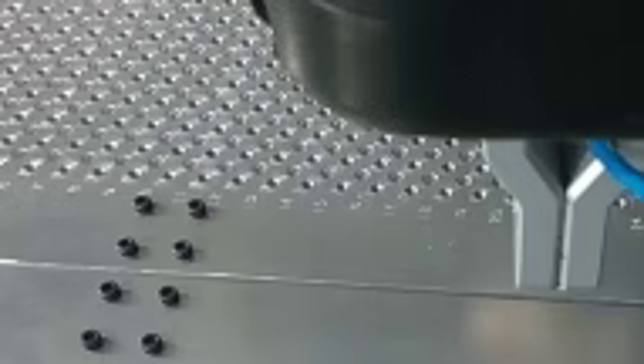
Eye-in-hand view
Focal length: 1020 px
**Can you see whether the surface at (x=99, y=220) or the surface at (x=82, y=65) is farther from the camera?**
The surface at (x=82, y=65).

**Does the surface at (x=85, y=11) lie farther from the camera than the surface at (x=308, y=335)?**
Yes

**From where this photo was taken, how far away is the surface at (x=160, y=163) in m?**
The camera is 0.621 meters from the surface at (x=160, y=163).

